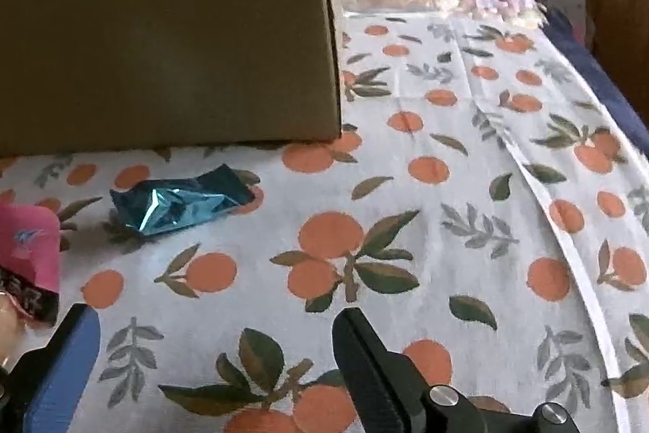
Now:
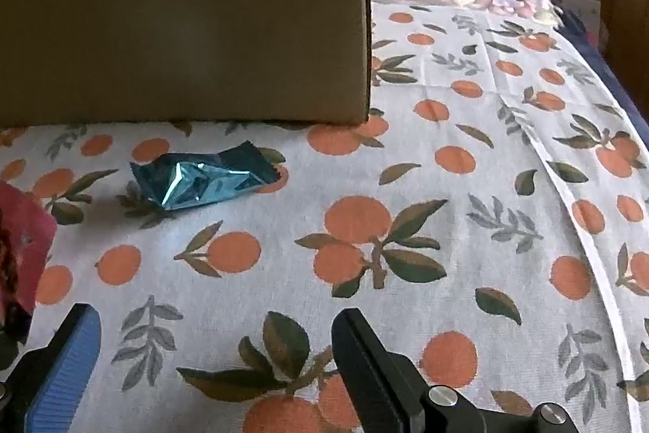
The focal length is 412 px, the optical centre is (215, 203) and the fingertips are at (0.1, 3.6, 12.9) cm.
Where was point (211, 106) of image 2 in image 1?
[190, 131]
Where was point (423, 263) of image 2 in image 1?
[396, 274]
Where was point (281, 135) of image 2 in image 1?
[257, 156]
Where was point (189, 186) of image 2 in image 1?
[166, 211]
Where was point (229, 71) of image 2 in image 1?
[203, 96]
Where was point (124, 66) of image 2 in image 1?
[104, 96]
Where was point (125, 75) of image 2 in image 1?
[106, 105]
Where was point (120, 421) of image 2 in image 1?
out of view
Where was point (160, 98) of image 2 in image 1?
[141, 125]
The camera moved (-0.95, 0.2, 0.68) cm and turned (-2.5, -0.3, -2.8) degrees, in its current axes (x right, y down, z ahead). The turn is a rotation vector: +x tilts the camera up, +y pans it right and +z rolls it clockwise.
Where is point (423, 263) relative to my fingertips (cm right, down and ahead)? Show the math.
Same point in image 1: (396, 274)
Lens distortion: too large to triangulate
Depth ≈ 14.1 cm
Right of the camera ≈ 7.9 cm
Down from the camera ≈ 2.3 cm
Offset = (right, down, depth) − fingertips = (7.9, 2.3, 14.1) − (0.1, 3.6, 12.9) = (7.8, -1.3, 1.2) cm
Between the fingers? no
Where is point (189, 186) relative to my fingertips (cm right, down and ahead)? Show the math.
Same point in image 1: (166, 211)
Lens distortion: small
Corrected for the turn = (166, 211) rotated by (2.5, 0.3, 2.8) degrees = (168, 191)
Disparity in x = 168 − 189 = -21 px
Pixels from centre = 168 − 215 = -47 px
Depth = (focal length × move right − pixels from centre × move ahead) / disparity = (412 × (-0.95) − (-47) × 0.68) / (-21) = (-391.4 − (-31.96)) / (-21) = -359.44 / (-21) = 17.1 cm
Right of the camera = (x − centre x) × depth / focal length = (189 − 215) × 17.1 / 412 = -1.1 cm
Down from the camera = (y − centre y) × depth / focal length = (186 − 203) × 17.1 / 412 = -0.7 cm
Offset = (right, down, depth) − fingertips = (-1.1, -0.7, 17.1) − (0.1, 3.6, 12.9) = (-1.2, -4.3, 4.2) cm
Between the fingers? no
